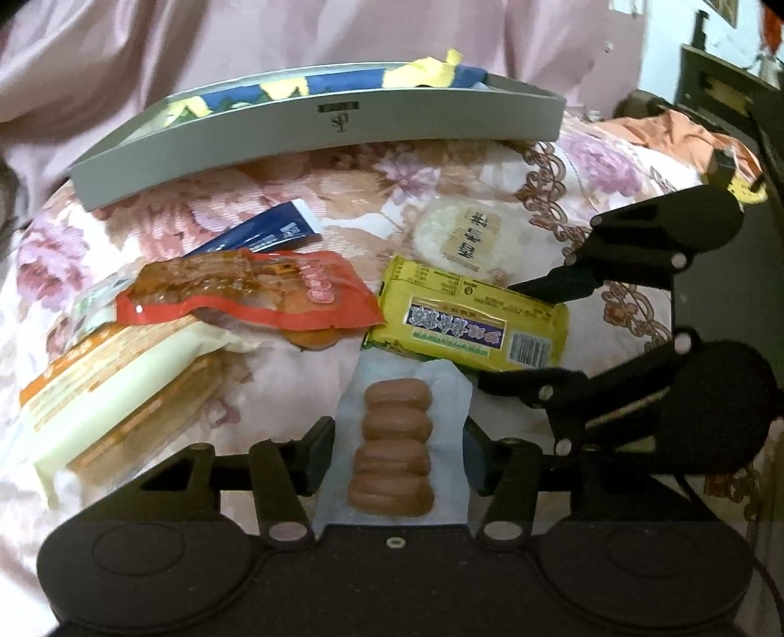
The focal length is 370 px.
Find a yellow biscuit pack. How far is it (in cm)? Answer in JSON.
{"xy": [475, 324], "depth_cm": 18.7}
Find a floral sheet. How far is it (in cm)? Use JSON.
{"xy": [368, 193], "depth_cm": 24.9}
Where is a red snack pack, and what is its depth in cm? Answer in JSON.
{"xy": [284, 290], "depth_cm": 17.2}
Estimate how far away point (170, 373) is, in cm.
12.8
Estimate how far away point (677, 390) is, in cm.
9.4
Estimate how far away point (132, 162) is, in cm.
15.8
